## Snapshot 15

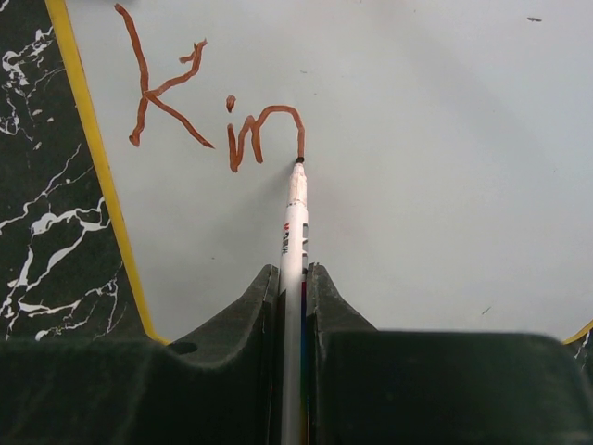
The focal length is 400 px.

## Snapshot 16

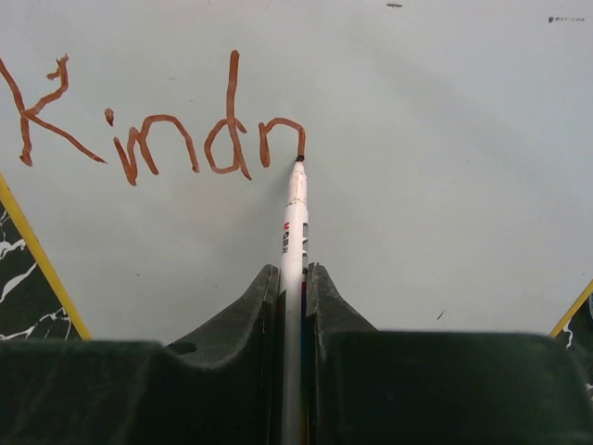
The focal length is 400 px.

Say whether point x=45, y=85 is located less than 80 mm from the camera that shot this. No
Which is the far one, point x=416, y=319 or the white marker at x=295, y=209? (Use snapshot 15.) Point x=416, y=319
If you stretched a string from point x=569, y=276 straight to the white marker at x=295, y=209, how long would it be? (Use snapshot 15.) 215 mm
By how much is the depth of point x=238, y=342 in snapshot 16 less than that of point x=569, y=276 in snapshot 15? 183 mm
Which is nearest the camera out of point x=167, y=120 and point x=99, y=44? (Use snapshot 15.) Point x=99, y=44
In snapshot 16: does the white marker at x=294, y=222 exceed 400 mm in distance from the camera No
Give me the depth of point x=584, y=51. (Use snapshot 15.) 159 mm
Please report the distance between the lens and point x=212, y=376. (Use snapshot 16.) 45 mm
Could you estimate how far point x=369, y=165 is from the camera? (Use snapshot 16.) 192 mm
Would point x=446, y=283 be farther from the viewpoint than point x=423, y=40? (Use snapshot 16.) Yes
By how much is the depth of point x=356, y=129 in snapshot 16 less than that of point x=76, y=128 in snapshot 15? 157 mm
